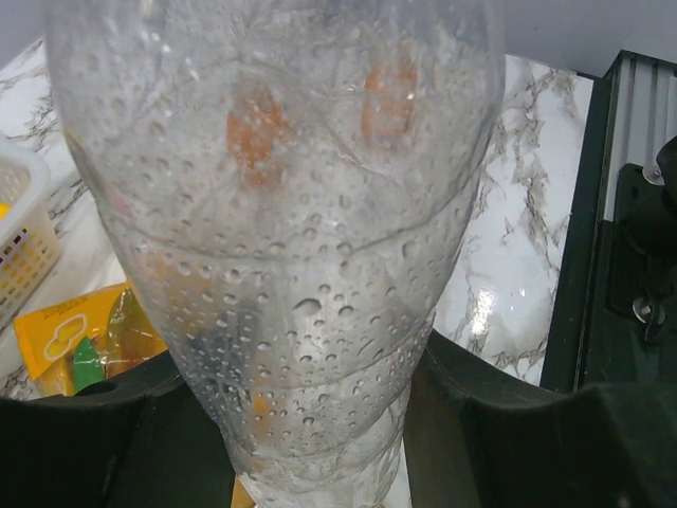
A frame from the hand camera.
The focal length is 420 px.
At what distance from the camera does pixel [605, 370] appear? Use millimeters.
About 375 millimetres.
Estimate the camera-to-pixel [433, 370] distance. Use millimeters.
About 87 millimetres.
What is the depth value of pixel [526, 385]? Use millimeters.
About 77 millimetres.
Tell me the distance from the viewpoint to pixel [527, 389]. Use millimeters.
About 74 millimetres.
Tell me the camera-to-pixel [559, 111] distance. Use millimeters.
About 529 millimetres.
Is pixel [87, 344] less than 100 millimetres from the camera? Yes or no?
No.
